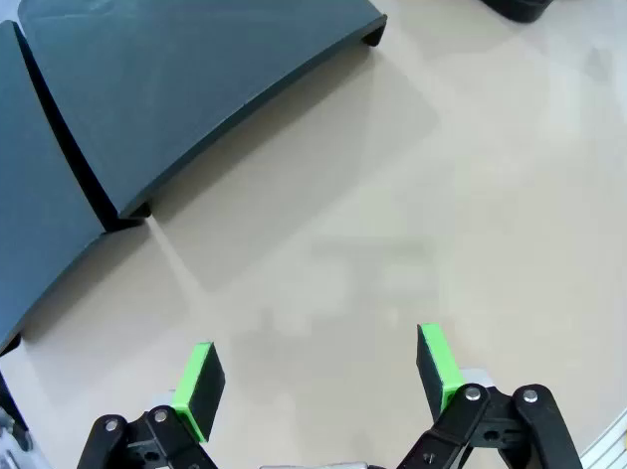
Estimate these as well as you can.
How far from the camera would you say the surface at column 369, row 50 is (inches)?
Around 10.3 in.

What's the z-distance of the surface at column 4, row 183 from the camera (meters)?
Around 0.208 m.

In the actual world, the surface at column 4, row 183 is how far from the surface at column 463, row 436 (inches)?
Around 12.7 in.

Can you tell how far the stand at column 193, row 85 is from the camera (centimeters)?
Around 20.3 cm.

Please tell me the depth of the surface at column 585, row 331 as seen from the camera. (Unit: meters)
Around 0.211 m.

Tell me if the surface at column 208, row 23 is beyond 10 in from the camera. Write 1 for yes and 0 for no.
0

